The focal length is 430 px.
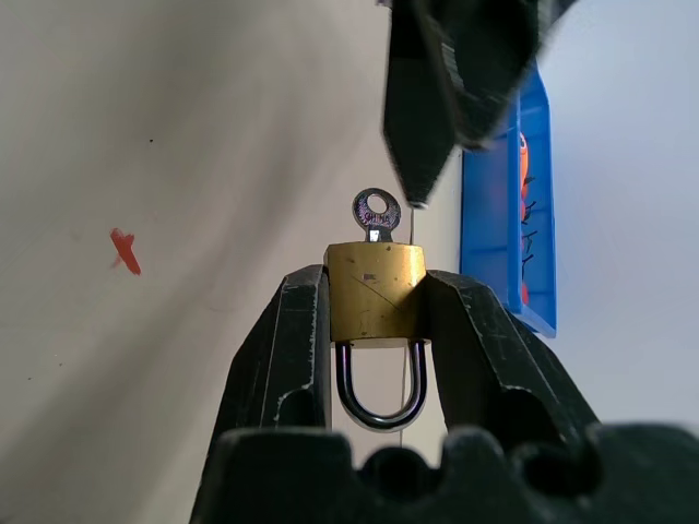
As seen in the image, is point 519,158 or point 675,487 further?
point 519,158

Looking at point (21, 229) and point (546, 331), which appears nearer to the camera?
point (21, 229)

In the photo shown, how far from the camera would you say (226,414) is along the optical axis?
0.063 m

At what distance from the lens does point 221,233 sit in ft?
0.594

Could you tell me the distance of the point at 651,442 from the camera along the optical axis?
0.054 meters

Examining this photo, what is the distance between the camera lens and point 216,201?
0.181m

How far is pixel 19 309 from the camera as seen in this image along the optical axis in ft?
0.381

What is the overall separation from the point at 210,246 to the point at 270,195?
4.7 centimetres

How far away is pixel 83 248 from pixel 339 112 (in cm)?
18.1

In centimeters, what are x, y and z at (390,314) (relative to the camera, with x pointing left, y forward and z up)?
(-1.0, 9.6, -1.2)

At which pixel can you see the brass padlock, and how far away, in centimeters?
(375, 292), 9.8 centimeters

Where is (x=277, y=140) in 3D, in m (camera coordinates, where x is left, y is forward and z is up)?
(0.034, 0.218, 0.062)

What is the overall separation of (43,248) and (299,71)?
166 mm

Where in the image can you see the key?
(375, 213)

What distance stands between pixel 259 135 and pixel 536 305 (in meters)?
0.504

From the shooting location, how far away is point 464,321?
74 millimetres

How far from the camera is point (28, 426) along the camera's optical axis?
0.377 ft

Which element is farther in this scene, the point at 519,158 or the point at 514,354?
the point at 519,158

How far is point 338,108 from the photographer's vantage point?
0.878 ft
